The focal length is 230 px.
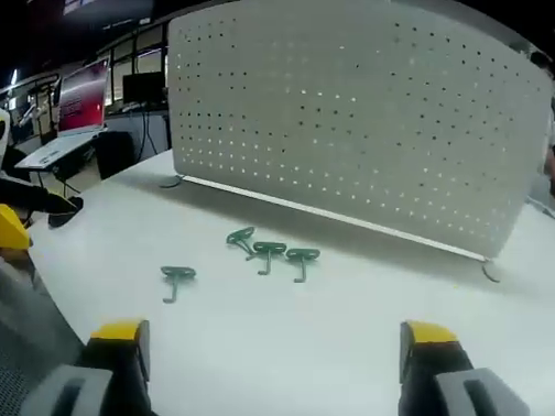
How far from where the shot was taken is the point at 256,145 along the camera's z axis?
401 mm

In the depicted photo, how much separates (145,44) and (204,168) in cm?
513.5

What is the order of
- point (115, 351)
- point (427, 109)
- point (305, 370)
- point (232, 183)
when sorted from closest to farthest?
point (115, 351)
point (305, 370)
point (427, 109)
point (232, 183)

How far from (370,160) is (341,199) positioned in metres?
0.085

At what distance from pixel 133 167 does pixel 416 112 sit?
0.686 m

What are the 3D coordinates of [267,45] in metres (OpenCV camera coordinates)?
(-0.015, -0.258, 0.304)

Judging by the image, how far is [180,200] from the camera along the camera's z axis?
42.6 cm

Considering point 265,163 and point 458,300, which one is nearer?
point 458,300

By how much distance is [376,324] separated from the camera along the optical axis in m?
0.220

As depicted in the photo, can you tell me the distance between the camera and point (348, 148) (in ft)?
1.109

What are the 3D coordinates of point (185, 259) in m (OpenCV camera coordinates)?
(-0.124, 0.069, 0.293)

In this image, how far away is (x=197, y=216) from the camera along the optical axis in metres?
0.386

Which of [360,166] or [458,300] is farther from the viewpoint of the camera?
[360,166]

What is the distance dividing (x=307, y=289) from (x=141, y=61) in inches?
216.68

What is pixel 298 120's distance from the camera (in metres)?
0.348

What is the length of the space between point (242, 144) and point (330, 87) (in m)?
0.187

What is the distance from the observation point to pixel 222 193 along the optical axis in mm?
460

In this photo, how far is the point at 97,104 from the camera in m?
0.507

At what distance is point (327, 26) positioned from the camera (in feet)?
0.843

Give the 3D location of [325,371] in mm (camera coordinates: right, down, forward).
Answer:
(46, 151, 174)

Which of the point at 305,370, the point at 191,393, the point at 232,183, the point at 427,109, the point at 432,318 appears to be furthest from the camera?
the point at 232,183

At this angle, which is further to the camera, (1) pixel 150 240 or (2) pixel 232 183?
(2) pixel 232 183

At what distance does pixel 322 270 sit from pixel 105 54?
670.1 centimetres
